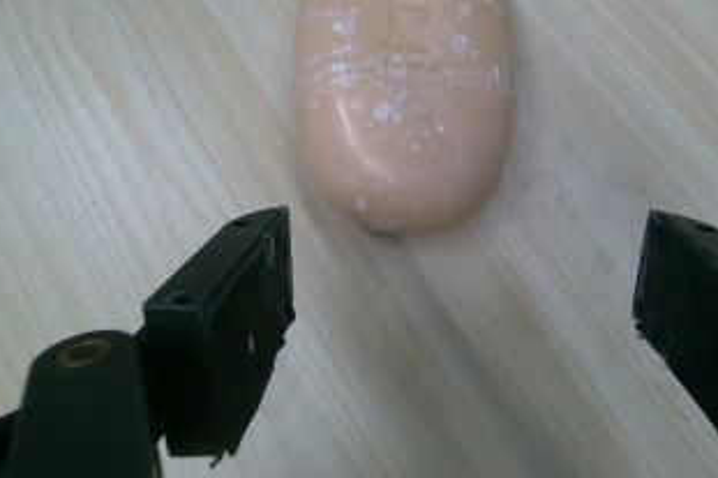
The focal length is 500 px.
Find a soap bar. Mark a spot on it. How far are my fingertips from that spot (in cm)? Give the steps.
Where the fingertips would meet: pixel (454, 229), depth ≈ 11.2 cm
Soap bar: pixel (402, 72), depth ≈ 12.0 cm
Forward = object depth − fingertip depth = 12.0 − 11.2 = 0.8 cm
Right of the fingertips ≈ -1.2 cm
Down from the fingertips ≈ -3.7 cm
Total distance = √(forward² + right² + down²) = √(0.8² + (-1.2)² + (-3.7)²) = 4.0 cm
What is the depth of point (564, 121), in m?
0.148
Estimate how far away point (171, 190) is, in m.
0.144
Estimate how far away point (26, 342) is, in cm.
13.7
